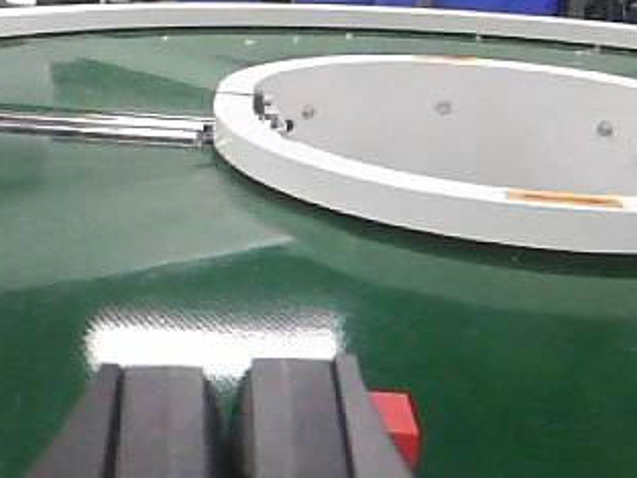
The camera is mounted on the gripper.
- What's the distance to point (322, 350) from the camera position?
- The z-distance from the camera to point (322, 350) is 576 millimeters.
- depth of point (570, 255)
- By my estimate, point (570, 255) is 757 millimeters from the camera.
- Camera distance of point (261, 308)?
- The z-distance from the camera to point (261, 308) is 624 millimeters.
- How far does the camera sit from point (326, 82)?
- Point (326, 82) sits 1262 millimeters from the camera.
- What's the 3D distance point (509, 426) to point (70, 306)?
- The real-world distance between point (509, 426) and point (70, 306) is approximately 263 millimeters.
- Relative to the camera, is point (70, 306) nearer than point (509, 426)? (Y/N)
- N
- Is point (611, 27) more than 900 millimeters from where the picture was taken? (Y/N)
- Y
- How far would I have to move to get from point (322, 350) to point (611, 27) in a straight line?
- A straight line from point (322, 350) to point (611, 27) would be 1372 millimeters long.
